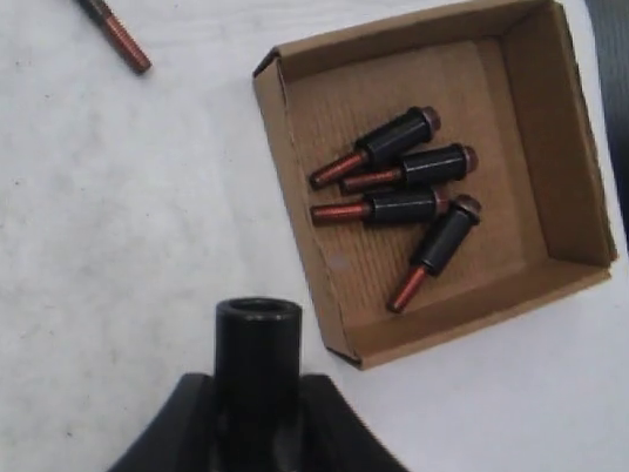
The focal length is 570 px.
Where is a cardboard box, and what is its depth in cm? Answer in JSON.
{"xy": [491, 63], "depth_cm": 31.9}
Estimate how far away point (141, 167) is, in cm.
27.3
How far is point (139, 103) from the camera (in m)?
0.272
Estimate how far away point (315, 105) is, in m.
0.293
